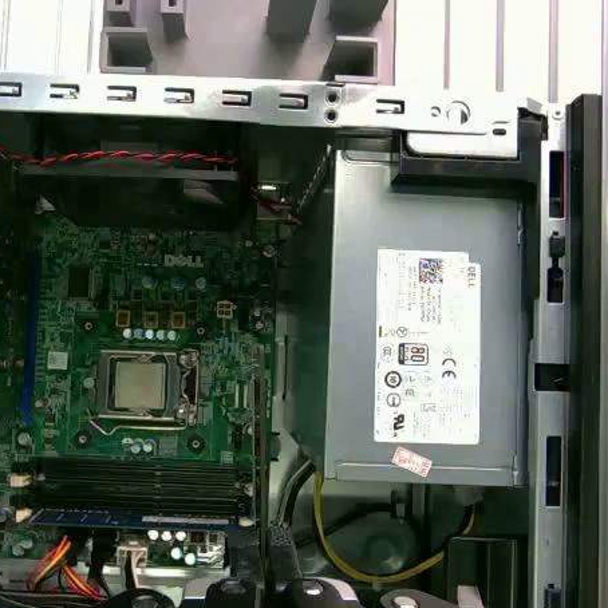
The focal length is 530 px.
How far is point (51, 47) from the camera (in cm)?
37.9
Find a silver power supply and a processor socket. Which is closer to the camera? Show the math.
Silver power supply: pixel (429, 347), depth ~ 21.4 cm
Processor socket: pixel (141, 386), depth ~ 34.6 cm
Comparison: 21.4 < 34.6
Answer: silver power supply
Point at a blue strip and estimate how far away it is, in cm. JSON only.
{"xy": [110, 518], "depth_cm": 32.8}
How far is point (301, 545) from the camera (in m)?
0.354
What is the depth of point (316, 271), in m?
0.254
